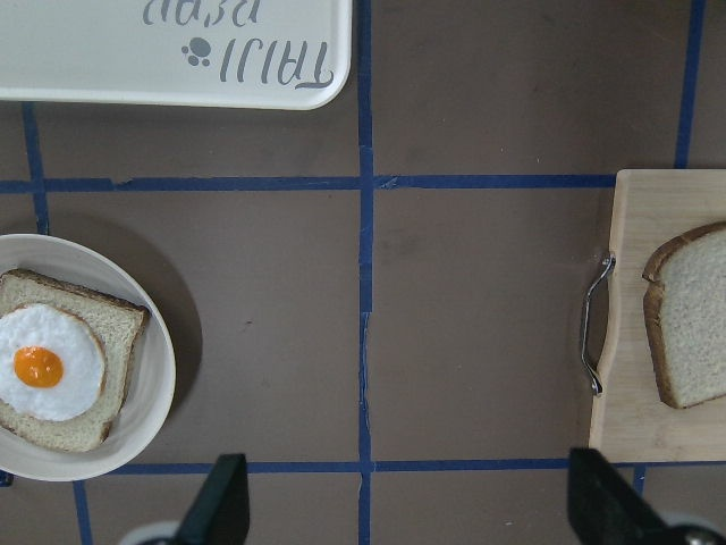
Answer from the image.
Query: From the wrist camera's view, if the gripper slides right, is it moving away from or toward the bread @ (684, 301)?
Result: toward
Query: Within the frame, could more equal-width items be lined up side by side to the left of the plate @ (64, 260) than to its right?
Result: no
